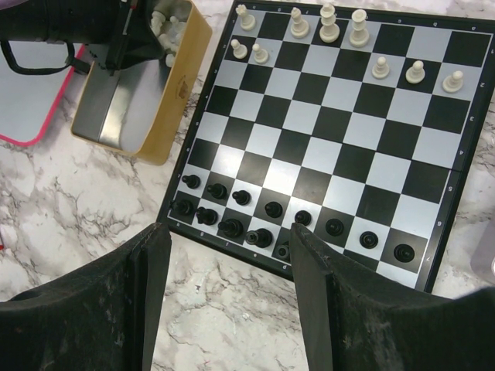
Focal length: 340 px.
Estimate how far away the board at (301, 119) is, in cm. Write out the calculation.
Actual size ≈ 27.9 cm
Edge pixels: (203, 89), (467, 171)
Size in the image = √((467 − 203)² + (171 − 89)²) = 276 px
Depth = focal length × actual size ÷ size in the image = 340 × 27.9 ÷ 276 = 34.4 cm
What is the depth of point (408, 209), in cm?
29.7
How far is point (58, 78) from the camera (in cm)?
46.1
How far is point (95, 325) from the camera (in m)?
0.074
